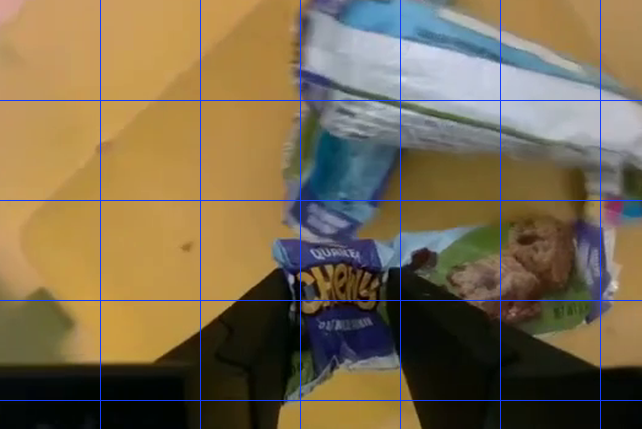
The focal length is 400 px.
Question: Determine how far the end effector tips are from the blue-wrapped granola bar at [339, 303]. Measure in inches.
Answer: 0.5 inches.

